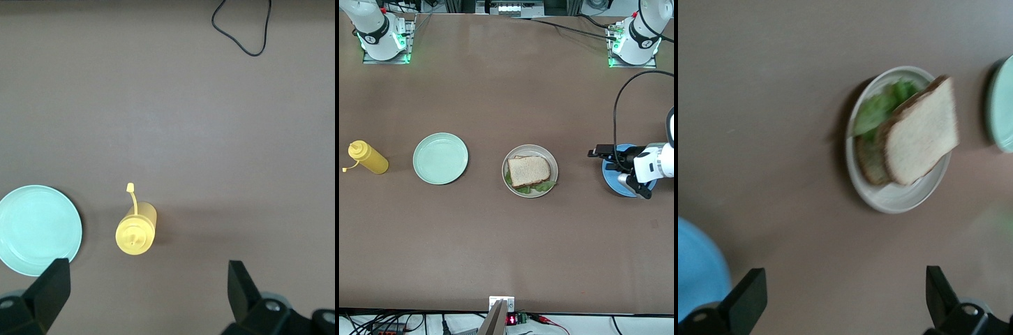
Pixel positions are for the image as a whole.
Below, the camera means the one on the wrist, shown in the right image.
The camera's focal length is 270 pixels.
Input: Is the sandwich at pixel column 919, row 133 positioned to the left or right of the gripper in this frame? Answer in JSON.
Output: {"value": "right"}
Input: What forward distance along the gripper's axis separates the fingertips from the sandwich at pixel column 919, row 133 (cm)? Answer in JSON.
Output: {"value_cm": 18.7}
